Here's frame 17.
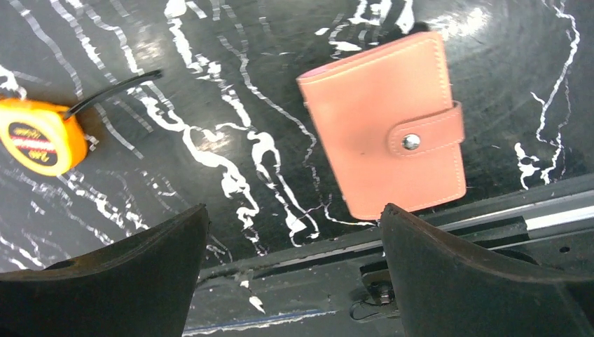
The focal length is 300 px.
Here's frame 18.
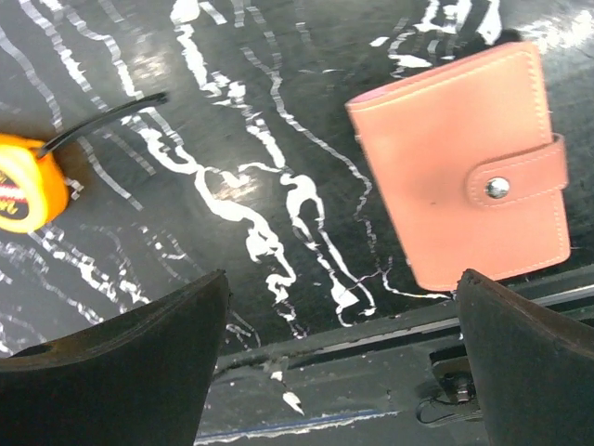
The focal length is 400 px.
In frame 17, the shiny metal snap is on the right.
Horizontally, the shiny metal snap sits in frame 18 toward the right.
